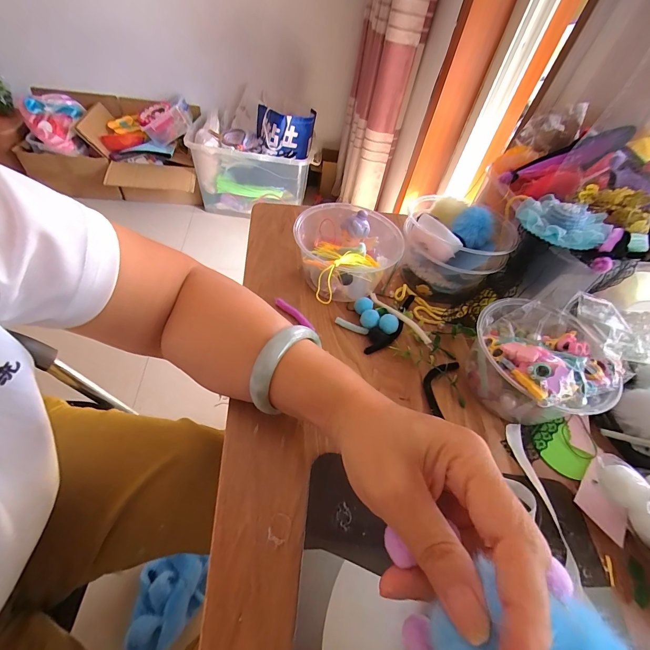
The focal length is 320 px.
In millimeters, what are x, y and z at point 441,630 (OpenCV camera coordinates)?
(46, 121, 126)

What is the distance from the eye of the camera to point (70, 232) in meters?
0.198

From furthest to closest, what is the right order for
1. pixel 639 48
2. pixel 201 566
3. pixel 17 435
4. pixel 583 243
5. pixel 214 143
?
pixel 214 143, pixel 201 566, pixel 639 48, pixel 583 243, pixel 17 435

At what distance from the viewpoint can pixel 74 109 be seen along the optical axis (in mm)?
1296

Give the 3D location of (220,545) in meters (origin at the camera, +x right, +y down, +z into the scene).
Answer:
(-0.066, 0.140, 0.202)

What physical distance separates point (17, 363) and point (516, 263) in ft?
1.400

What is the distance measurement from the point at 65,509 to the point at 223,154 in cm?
136.6

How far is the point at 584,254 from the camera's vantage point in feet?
0.941

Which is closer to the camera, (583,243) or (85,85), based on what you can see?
(583,243)

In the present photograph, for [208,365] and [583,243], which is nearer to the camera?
[208,365]

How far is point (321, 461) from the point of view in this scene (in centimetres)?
23.8

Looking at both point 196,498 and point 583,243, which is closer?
point 583,243

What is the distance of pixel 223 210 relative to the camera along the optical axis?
5.020 ft

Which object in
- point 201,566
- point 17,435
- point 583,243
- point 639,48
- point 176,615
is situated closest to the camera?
point 17,435

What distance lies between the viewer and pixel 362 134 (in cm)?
120.6

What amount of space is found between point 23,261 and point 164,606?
2.550 feet

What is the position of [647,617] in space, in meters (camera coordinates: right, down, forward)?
(0.210, 0.191, 0.207)

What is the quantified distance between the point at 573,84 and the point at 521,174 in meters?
0.118

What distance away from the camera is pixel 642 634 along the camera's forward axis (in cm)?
20.3

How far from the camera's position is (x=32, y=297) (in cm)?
19.4

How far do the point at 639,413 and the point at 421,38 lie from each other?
104.5 cm

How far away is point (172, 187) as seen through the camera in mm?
1397

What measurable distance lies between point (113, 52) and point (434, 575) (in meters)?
2.039
